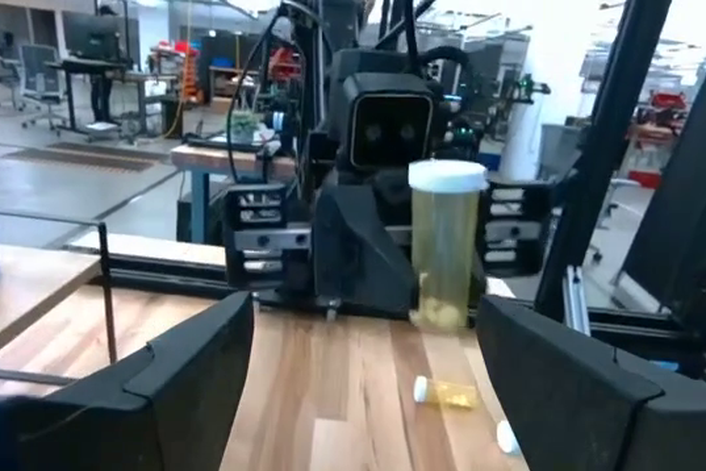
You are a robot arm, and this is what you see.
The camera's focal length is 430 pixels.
Along the approach axis only, how far from the fingertips to the white cap near (442, 176)? I need it in m.
0.044
how far the yellow bottle near (442, 394) from gripper fingers
I need it in m.
0.395
Q: lateral offset of the white cap near (442, 176) from the end effector's fingertips. I need it in m. Positive means right.
0.025
For pointing straight at the white cap near (442, 176), is the needed shift up or down in the camera frame?
up
